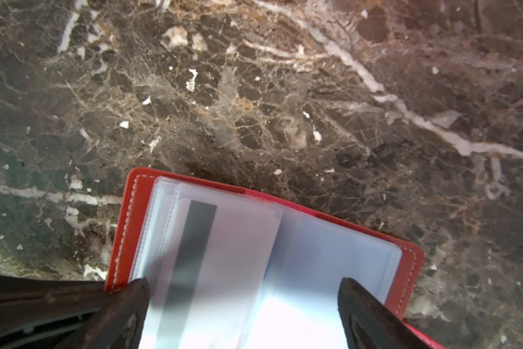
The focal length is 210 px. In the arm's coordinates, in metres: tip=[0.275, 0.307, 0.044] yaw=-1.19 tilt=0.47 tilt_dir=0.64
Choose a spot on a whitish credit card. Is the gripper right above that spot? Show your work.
Whitish credit card: pixel (226, 245)
Going straight down, the gripper lands at: (245, 276)
Offset right in the image ≈ -0.010 m
Offset up in the image ≈ 0.016 m
Image right, in the arm's axes = (cos(yaw), sin(yaw)) = (cos(-1.19), sin(-1.19)) = (0.372, -0.928)
Image up, in the arm's axes = (-sin(yaw), cos(yaw)) = (0.928, 0.372)
Move = offset right × image right + offset up × image up = -0.010 × (0.372, -0.928) + 0.016 × (0.928, 0.372) = (0.011, 0.015) m
Goal = tip + move = (0.275, 0.307) + (0.011, 0.015) = (0.286, 0.322) m
Length of the move = √(0.011² + 0.015²) = 0.019 m
Lined up (within 0.02 m)? 0.019 < 0.02, so yes
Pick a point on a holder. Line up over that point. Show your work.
Holder: pixel (141, 210)
Going straight down, the gripper lands at: (245, 276)
Offset right in the image ≈ -0.046 m
Offset up in the image ≈ 0.033 m
Image right, in the arm's axes = (cos(yaw), sin(yaw)) = (cos(-1.19), sin(-1.19)) = (0.372, -0.928)
Image up, in the arm's axes = (-sin(yaw), cos(yaw)) = (0.928, 0.372)
Move = offset right × image right + offset up × image up = -0.046 × (0.372, -0.928) + 0.033 × (0.928, 0.372) = (0.014, 0.055) m
Goal = tip + move = (0.275, 0.307) + (0.014, 0.055) = (0.289, 0.362) m
Length of the move = √(0.014² + 0.055²) = 0.057 m
Already lined up (within 0.02 m)? 0.057 ≥ 0.02, so no
